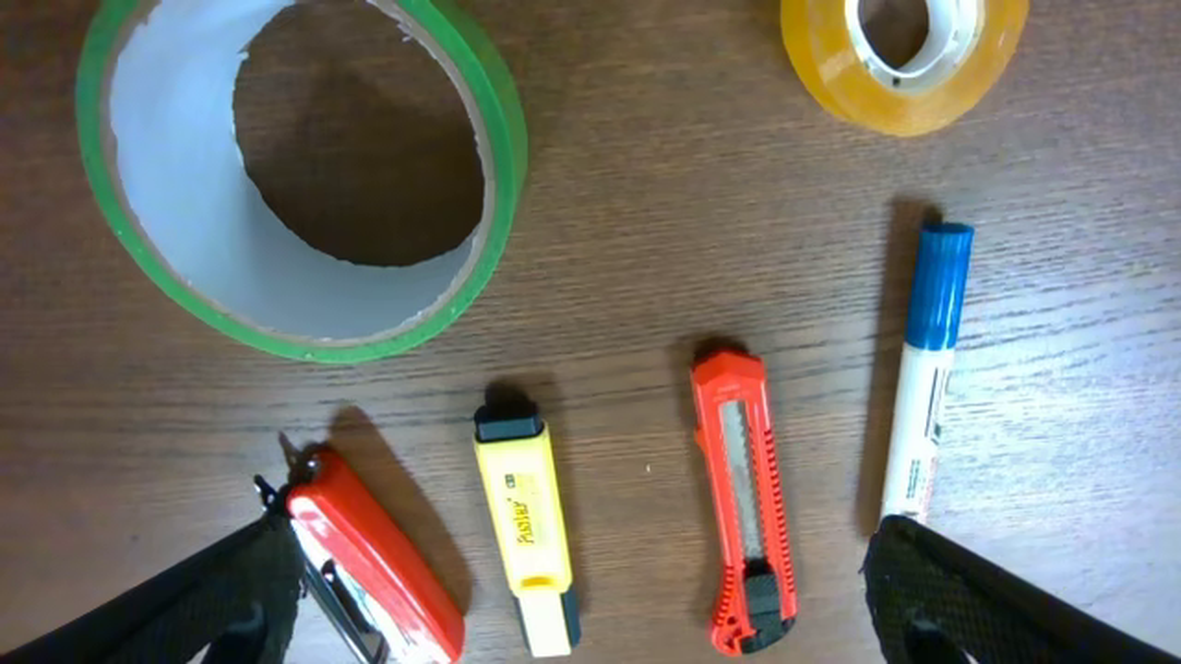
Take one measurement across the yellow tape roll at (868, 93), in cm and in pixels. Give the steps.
True span ≈ 5.2 cm
Edge pixels: (794, 68), (1006, 68)
Span in pixels = 1006 − 794 = 212 px
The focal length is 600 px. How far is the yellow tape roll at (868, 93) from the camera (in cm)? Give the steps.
Depth = focal length × true span / span in pixels = 600 × 5.2 / 212 = 14.7 cm
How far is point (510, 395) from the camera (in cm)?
20.9
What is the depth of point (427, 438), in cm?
21.5
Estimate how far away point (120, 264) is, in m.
0.185
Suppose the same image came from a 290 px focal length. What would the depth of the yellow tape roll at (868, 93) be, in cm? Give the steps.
Depth = focal length × true span / span in pixels = 290 × 5.2 / 212 = 7.1 cm
